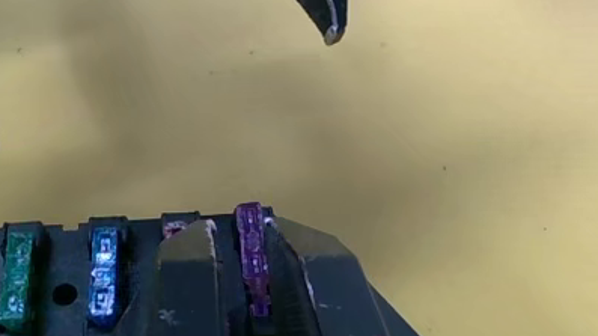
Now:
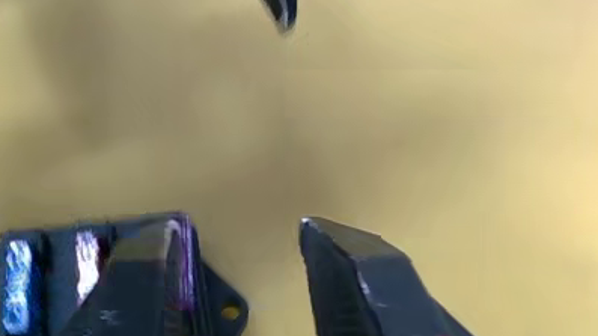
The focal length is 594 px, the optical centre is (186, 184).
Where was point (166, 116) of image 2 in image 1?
[204, 140]
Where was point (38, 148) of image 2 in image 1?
[81, 171]
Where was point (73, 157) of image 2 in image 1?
[115, 178]
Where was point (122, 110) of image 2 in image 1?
[161, 135]
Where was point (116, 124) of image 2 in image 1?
[156, 147]
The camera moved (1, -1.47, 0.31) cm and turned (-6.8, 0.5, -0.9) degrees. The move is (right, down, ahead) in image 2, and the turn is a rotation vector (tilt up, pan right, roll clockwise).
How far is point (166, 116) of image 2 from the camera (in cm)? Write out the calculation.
In image 1: (204, 140)
Lens distortion: small
With the camera's turn undone = (204, 140) rotated by (6.8, -0.5, 0.9) degrees = (200, 68)
Parallax in y = 68 − 116 = -48 px
Pixels from centre = 68 − 184 = -116 px
Depth = (focal length × move down − pixels from centre × move ahead) ÷ parallax = (594 × (-1.47) − (-116) × 0.31) ÷ (-48) = (-873.18 − (-35.96)) ÷ (-48) = -837.22 ÷ (-48) = 17.4 cm
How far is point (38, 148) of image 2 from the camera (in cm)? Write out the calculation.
In image 1: (81, 171)
Lens distortion: small
With the camera's turn undone = (81, 171) rotated by (6.8, -0.5, 0.9) degrees = (75, 98)
Parallax in y = 98 − 148 = -50 px
Pixels from centre = 98 − 184 = -86 px
Depth = (focal length × move down − pixels from centre × move ahead) ÷ parallax = (594 × (-1.47) − (-86) × 0.31) ÷ (-50) = (-873.18 − (-26.66)) ÷ (-50) = -846.52 ÷ (-50) = 16.9 cm
